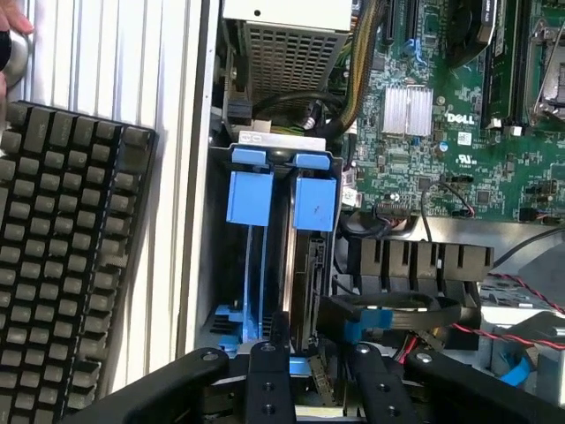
Prompt: i need the depth for the black keyboard @ x=63, y=256
a: 30 cm b: 20 cm
Response: a

Prompt: what's the gap in depth from the spot at x=325, y=54 to the spot at x=98, y=397
a: 11 cm b: 7 cm
Response: a

Prompt: Range to the disk @ x=304, y=266?
a: 38 cm b: 19 cm
Response: b

